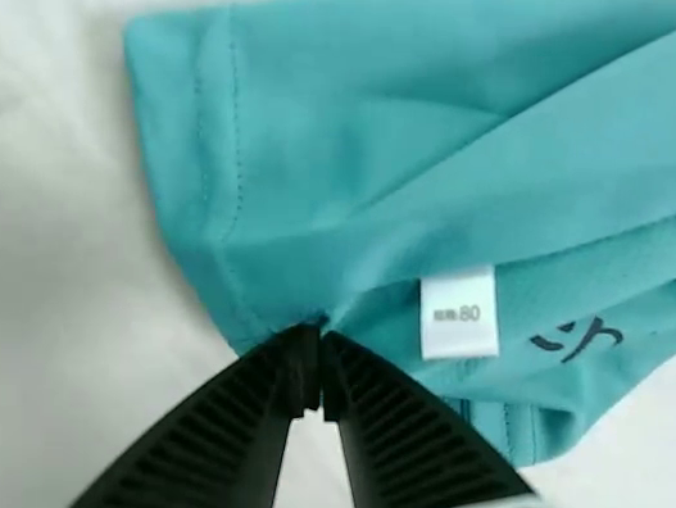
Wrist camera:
Distance from camera to point column 113, row 177: does it exceed 12 in?
no

how much further is point column 593, row 453 than point column 58, row 236 from the cam
Tell me briefly.
Close to 2.0 in.

How far does the camera sit from point column 272, row 53? Tell me briefly.
It's 4.8 in away.

